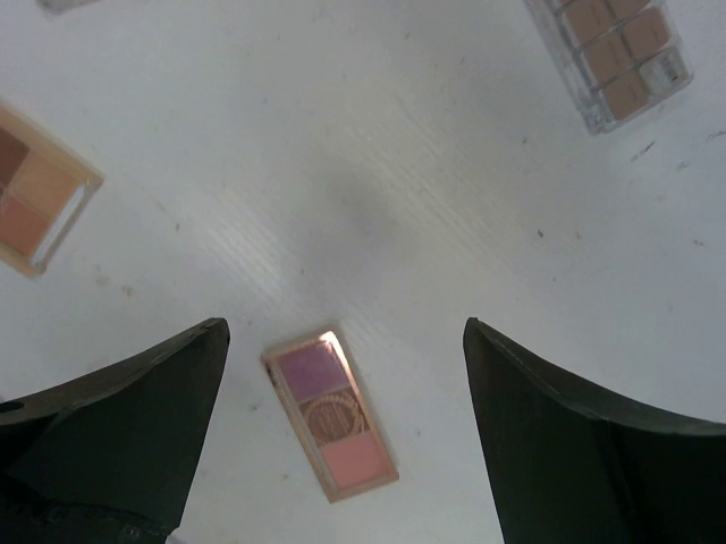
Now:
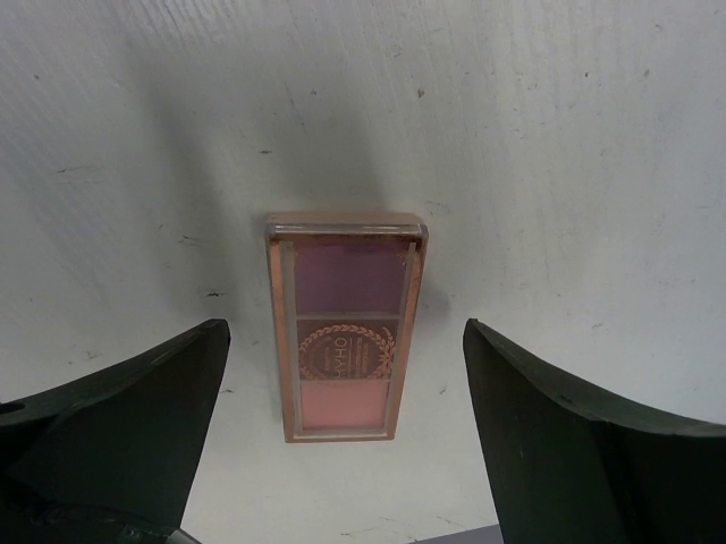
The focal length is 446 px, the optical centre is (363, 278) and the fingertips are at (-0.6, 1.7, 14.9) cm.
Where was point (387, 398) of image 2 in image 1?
[377, 446]
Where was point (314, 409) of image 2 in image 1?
[334, 468]
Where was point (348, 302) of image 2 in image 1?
[316, 382]
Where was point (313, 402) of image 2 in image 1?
[331, 462]
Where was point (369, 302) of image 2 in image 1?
[326, 378]
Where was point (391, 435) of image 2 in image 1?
[397, 476]
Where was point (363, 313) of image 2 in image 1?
[329, 388]
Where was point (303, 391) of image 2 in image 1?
[321, 455]
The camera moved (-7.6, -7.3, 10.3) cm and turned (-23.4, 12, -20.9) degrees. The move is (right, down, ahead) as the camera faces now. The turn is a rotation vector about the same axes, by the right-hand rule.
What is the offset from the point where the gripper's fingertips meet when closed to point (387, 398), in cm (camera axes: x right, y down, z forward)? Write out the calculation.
In image 1: (377, 446)
Lens distortion: small
With the camera's turn undone = (377, 446) rotated by (23.4, -12, 20.9) degrees = (259, 239)
Shift in y = 239 - 398 = -159 px
Pixels from centre = 239 - 278 = -39 px
Depth = (focal length · move down - pixels from centre · move ahead) / shift = (446 · (-7.3) - (-39) · 10.3) / (-159) = (-3255.8 - (-401.7)) / (-159) = -2854.1 / (-159) = 18.0 cm
Right of the camera = (x - centre x) · depth / focal length = (387 - 363) · 18.0 / 446 = 1.0 cm
Down from the camera = (y - centre y) · depth / focal length = (398 - 278) · 18.0 / 446 = 4.8 cm
Offset = (right, down, depth) - fingertips = (1.0, 4.8, 18.0) - (-0.6, 1.7, 14.9) = (1.6, 3.1, 3.1) cm
Between the fingers? no
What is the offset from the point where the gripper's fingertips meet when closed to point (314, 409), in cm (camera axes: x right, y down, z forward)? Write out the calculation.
In image 1: (334, 468)
Lens distortion: small
With the camera's turn undone = (334, 468) rotated by (23.4, -12, 20.9) degrees = (212, 244)
Shift in y = 244 - 409 = -165 px
Pixels from centre = 244 - 278 = -34 px
Depth = (focal length · move down - pixels from centre · move ahead) / shift = (446 · (-7.3) - (-34) · 10.3) / (-165) = (-3255.8 - (-350.2)) / (-165) = -2905.6 / (-165) = 17.6 cm
Right of the camera = (x - centre x) · depth / focal length = (314 - 363) · 17.6 / 446 = -1.9 cm
Down from the camera = (y - centre y) · depth / focal length = (409 - 278) · 17.6 / 446 = 5.2 cm
Offset = (right, down, depth) - fingertips = (-1.9, 5.2, 17.6) - (-0.6, 1.7, 14.9) = (-1.3, 3.5, 2.7) cm
Between the fingers? no
